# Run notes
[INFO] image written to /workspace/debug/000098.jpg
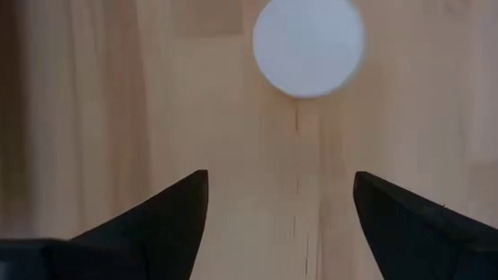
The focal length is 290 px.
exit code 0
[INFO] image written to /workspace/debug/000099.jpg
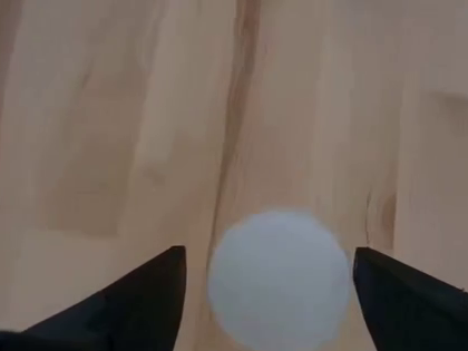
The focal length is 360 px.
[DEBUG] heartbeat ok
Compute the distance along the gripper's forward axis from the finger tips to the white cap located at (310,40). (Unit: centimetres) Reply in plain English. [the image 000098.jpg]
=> 2.3 centimeters.
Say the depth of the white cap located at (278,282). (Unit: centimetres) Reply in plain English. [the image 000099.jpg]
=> Its depth is about 9.6 centimeters.
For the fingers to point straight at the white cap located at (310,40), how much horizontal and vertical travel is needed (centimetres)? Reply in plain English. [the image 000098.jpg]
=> Go 0.9 centimeters right and 5.2 centimeters up.
